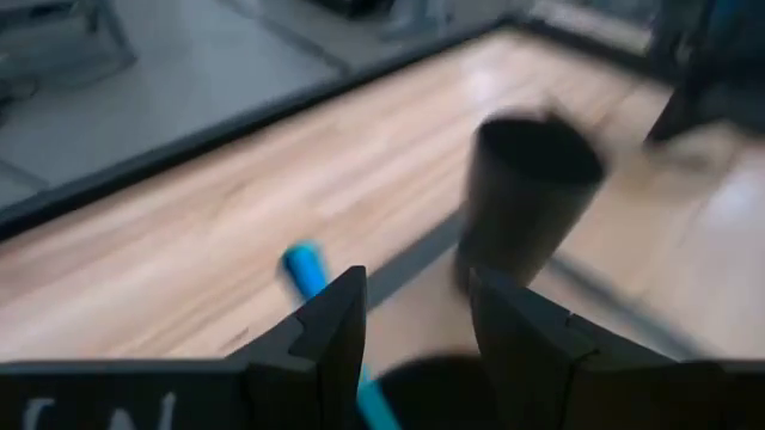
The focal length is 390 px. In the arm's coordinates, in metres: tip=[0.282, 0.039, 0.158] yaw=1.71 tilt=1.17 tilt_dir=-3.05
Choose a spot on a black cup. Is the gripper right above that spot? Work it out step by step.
Black cup: pixel (538, 169)
Where the gripper would land: (385, 416)
Error right in the picture ≈ 0.098 m
Error up in the picture ≈ 0.147 m
Picture right, in the arm's axes = (cos(yaw), sin(yaw)) = (cos(1.71), sin(1.71)) = (-0.139, 0.990)
Picture up, in the arm's axes = (-sin(yaw), cos(yaw)) = (-0.990, -0.139)
Move = error right × picture right + error up × picture up = 0.098 × (-0.139, 0.990) + 0.147 × (-0.990, -0.139) = (-0.159, 0.077) m
New position = tip + move = (0.282, 0.039) + (-0.159, 0.077) = (0.123, 0.116) m
Distance to move = √((-0.159)² + 0.077²) = 0.177 m
Lined up (within 0.02 m)? 0.177 ≥ 0.02, so no
